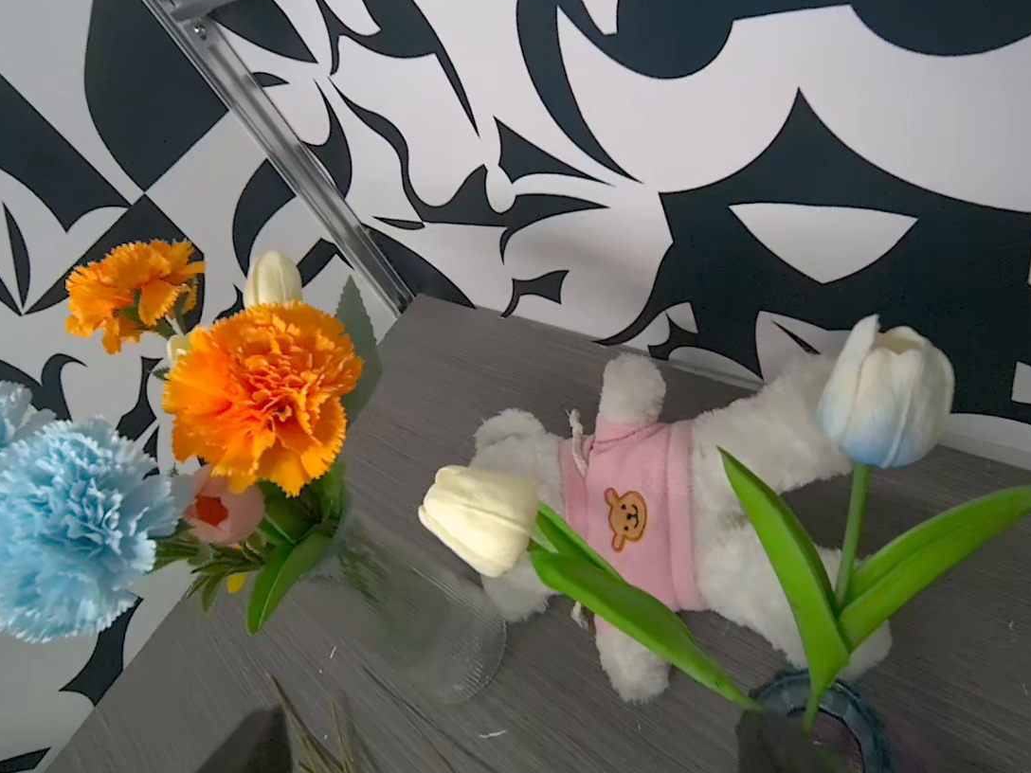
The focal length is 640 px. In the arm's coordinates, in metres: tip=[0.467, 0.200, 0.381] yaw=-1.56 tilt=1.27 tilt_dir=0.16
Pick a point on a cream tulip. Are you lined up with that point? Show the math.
Cream tulip: pixel (475, 511)
Where the gripper would land if it went straight down: below the picture
Offset right in the picture ≈ -0.063 m
Offset up in the picture ≈ 0.099 m
Picture right, in the arm's axes = (cos(yaw), sin(yaw)) = (cos(-1.56), sin(-1.56)) = (0.011, -1.000)
Picture up, in the arm's axes = (-sin(yaw), cos(yaw)) = (1.000, 0.011)
Move = offset right · picture right + offset up · picture up = -0.063 · (0.011, -1.000) + 0.099 · (1.000, 0.011) = (0.098, 0.064) m
Target = tip + move = (0.467, 0.200) + (0.098, 0.064) = (0.565, 0.264) m
Distance to move = √(0.098² + 0.064²) = 0.117 m
Lined up (within 0.02 m)? 0.117 ≥ 0.02, so no
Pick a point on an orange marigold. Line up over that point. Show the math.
Orange marigold: pixel (266, 373)
Where the gripper would land if it went straight down: below the picture
Offset right in the picture ≈ -0.127 m
Offset up in the picture ≈ 0.140 m
Picture right, in the arm's axes = (cos(yaw), sin(yaw)) = (cos(-1.56), sin(-1.56)) = (0.011, -1.000)
Picture up, in the arm's axes = (-sin(yaw), cos(yaw)) = (1.000, 0.011)
Move = offset right · picture right + offset up · picture up = -0.127 · (0.011, -1.000) + 0.140 · (1.000, 0.011) = (0.139, 0.129) m
Target = tip + move = (0.467, 0.200) + (0.139, 0.129) = (0.606, 0.329) m
Distance to move = √(0.139² + 0.129²) = 0.190 m
Lined up before moving (within 0.02 m)? 0.190 ≥ 0.02, so no
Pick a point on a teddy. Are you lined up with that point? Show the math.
Teddy: pixel (633, 479)
Where the gripper would land if it went straight down: below the picture
Offset right in the picture ≈ -0.052 m
Offset up in the picture ≈ 0.228 m
Picture right, in the arm's axes = (cos(yaw), sin(yaw)) = (cos(-1.56), sin(-1.56)) = (0.011, -1.000)
Picture up, in the arm's axes = (-sin(yaw), cos(yaw)) = (1.000, 0.011)
Move = offset right · picture right + offset up · picture up = -0.052 · (0.011, -1.000) + 0.228 · (1.000, 0.011) = (0.227, 0.055) m
Target = tip + move = (0.467, 0.200) + (0.227, 0.055) = (0.694, 0.255) m
Distance to move = √(0.227² + 0.055²) = 0.234 m
Lined up (within 0.02 m)? 0.234 ≥ 0.02, so no
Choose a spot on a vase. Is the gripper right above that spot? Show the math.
Vase: pixel (854, 736)
Where the gripper would land if it went straight down: below the picture
Offset right in the picture ≈ 0.042 m
Offset up in the picture ≈ 0.057 m
Picture right, in the arm's axes = (cos(yaw), sin(yaw)) = (cos(-1.56), sin(-1.56)) = (0.011, -1.000)
Picture up, in the arm's axes = (-sin(yaw), cos(yaw)) = (1.000, 0.011)
Move = offset right · picture right + offset up · picture up = 0.042 · (0.011, -1.000) + 0.057 · (1.000, 0.011) = (0.057, -0.041) m
Target = tip + move = (0.467, 0.200) + (0.057, -0.041) = (0.524, 0.159) m
Distance to move = √(0.057² + (-0.041)²) = 0.070 m
Lined up (within 0.02 m)? 0.070 ≥ 0.02, so no
